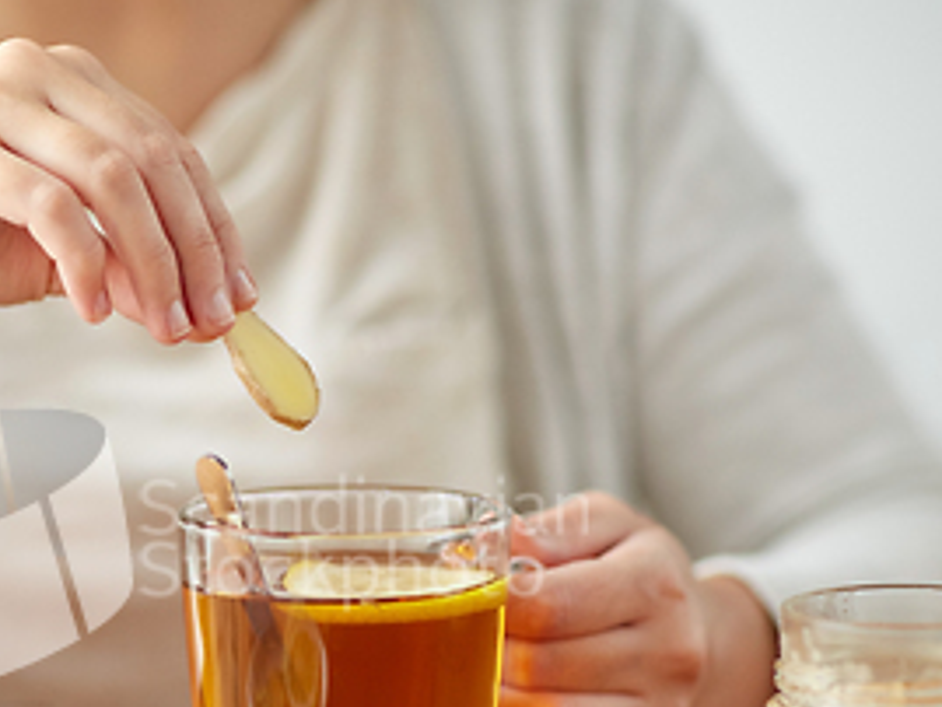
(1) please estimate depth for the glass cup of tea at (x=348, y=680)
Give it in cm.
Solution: 58.5 cm
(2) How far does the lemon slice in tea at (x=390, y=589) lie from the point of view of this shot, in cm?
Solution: 58.6 cm
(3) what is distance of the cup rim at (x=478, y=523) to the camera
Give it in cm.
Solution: 59.8 cm
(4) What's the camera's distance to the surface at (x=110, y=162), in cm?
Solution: 62.1 cm
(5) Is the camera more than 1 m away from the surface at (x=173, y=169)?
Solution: no
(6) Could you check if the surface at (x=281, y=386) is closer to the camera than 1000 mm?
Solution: yes
